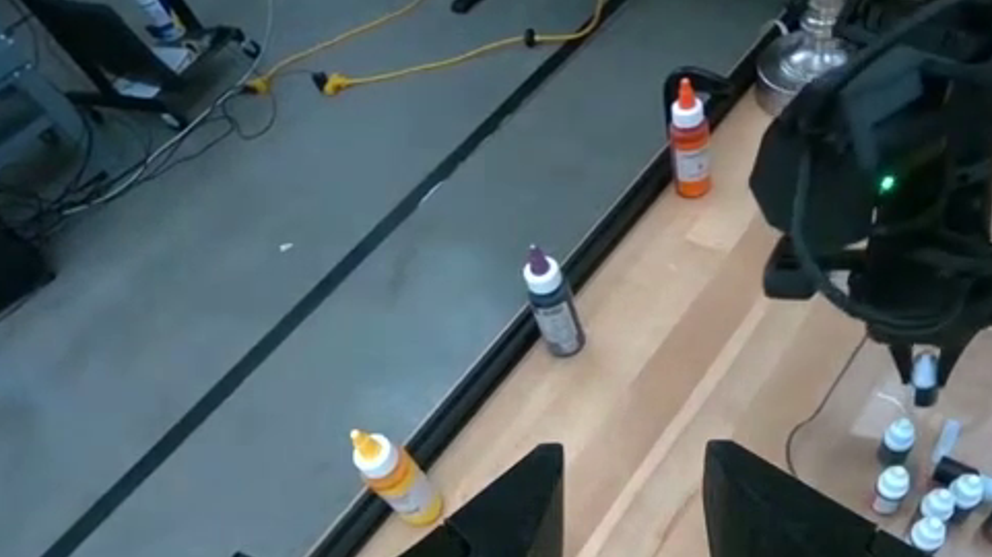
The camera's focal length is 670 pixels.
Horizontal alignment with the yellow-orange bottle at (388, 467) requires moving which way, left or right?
It's left for the yellow-orange bottle at (388, 467).
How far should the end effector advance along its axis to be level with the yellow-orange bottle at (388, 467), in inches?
11.9 inches or so.
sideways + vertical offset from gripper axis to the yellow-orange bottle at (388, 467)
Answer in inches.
Shift 4.9 inches to the left and 6.5 inches down.
